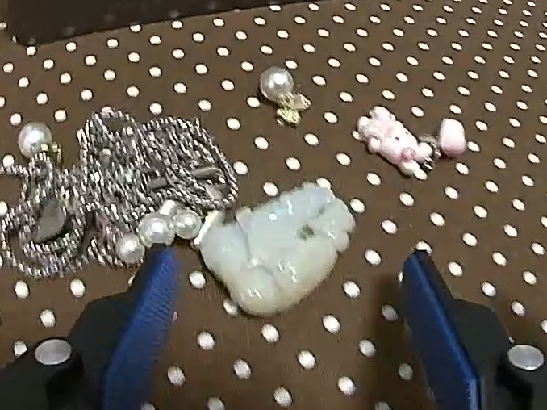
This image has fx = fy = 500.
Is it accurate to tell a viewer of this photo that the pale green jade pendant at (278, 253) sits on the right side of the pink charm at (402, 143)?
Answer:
No
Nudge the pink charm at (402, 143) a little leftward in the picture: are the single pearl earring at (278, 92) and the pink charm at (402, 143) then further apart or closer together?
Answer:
Closer together
